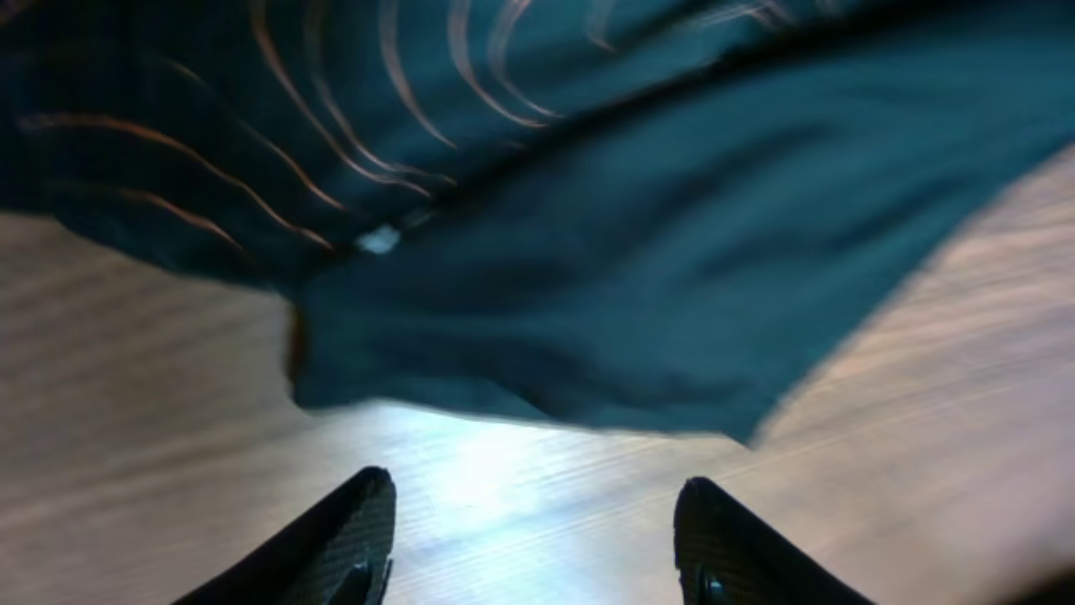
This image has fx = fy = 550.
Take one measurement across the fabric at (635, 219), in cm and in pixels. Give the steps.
True span ≈ 24.4 cm
Edges: (57, 219), (963, 219)
Apparent span = 963 - 57 = 906 px
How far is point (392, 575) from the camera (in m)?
0.19
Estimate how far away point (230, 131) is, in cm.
10.5
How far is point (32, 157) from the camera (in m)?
0.10
